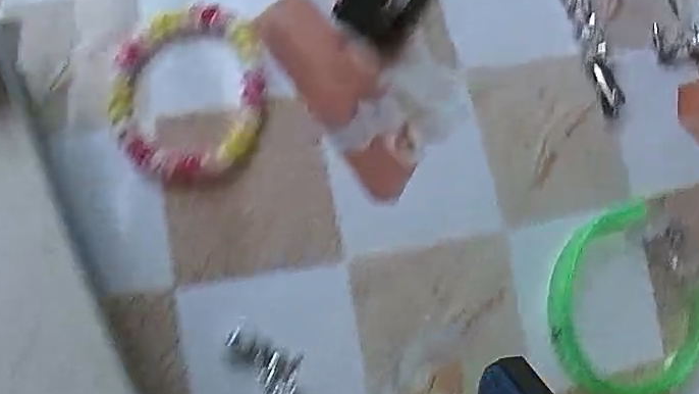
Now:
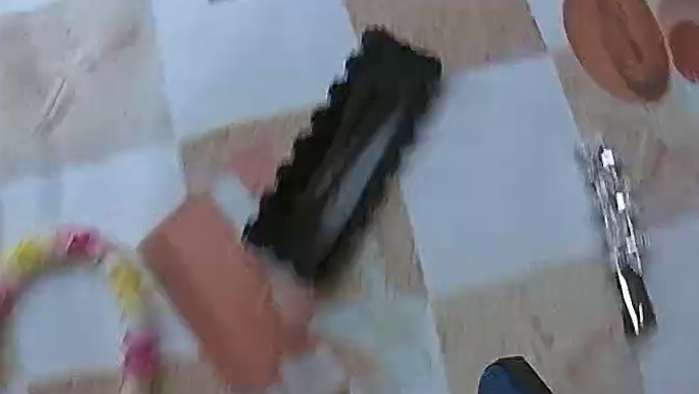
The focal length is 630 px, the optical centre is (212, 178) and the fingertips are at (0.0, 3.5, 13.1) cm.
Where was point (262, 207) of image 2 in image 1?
out of view
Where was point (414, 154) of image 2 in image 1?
out of view
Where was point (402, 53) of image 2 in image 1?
out of view
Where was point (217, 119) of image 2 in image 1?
out of view
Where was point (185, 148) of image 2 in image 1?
out of view
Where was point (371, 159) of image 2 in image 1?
out of view
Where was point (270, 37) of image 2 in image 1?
out of view
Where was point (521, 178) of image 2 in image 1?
[521, 3]
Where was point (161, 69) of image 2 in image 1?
out of view
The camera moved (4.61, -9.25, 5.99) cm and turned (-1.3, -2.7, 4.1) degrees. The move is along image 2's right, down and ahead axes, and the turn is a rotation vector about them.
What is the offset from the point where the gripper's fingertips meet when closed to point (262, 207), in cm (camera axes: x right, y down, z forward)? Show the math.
Match in image 1: out of view, so can't triangulate
Depth ≈ 18.3 cm
Right of the camera = (x − centre x) × depth / focal length = (262 − 212) × 18.3 / 630 = 1.5 cm
Down from the camera = (y − centre y) × depth / focal length = (207 − 178) × 18.3 / 630 = 0.8 cm
Offset = (right, down, depth) − fingertips = (1.5, 0.8, 18.3) − (0.0, 3.5, 13.1) = (1.5, -2.7, 5.2) cm
Between the fingers? no
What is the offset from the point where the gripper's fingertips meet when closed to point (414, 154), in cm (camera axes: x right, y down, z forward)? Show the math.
Match in image 1: out of view, so can't triangulate
Depth ≈ 18.7 cm
Right of the camera ≈ 6.2 cm
Down from the camera ≈ -0.7 cm
Offset = (right, down, depth) − fingertips = (6.2, -0.7, 18.7) − (0.0, 3.5, 13.1) = (6.2, -4.2, 5.6) cm
Between the fingers? no
